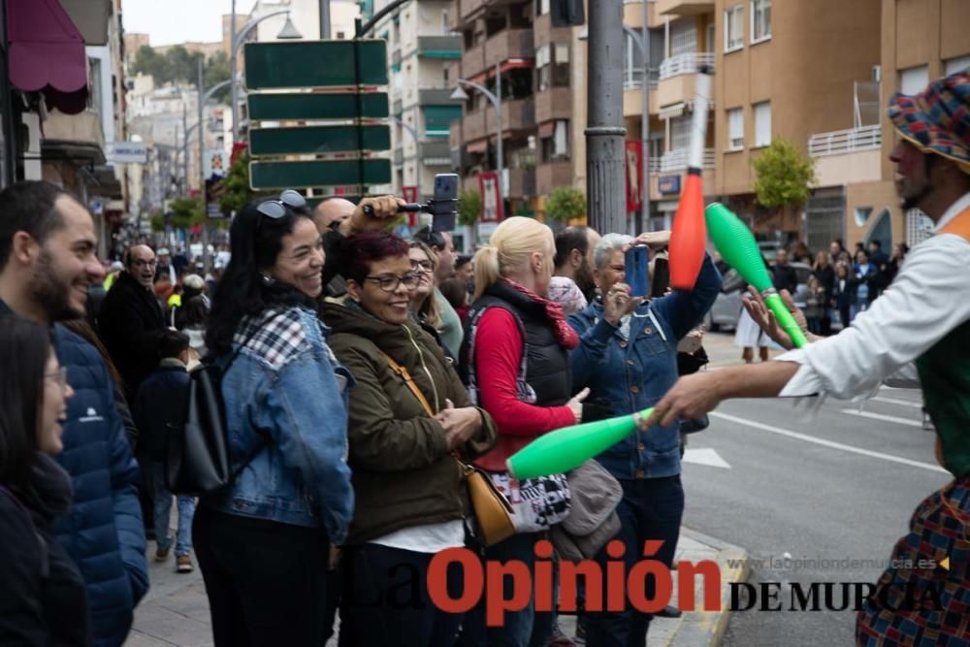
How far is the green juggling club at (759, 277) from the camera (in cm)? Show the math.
Edges: (711, 203), (797, 347)
Real size ≈ 45.0 cm
Size in the image = √((797 - 711)² + (347 - 203)²) = 168 px
Focal length ≈ 1350 px
Depth = focal length · real size / size in the image = 1350 · 45.0 / 168 = 361.6 cm
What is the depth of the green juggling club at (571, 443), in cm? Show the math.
Edges: (507, 460), (651, 412)
Real size ≈ 35.9 cm
Size in the image = √((651 - 507)² + (460 - 412)²) = 152 px
Depth = focal length · real size / size in the image = 1350 · 35.9 / 152 = 318.8 cm
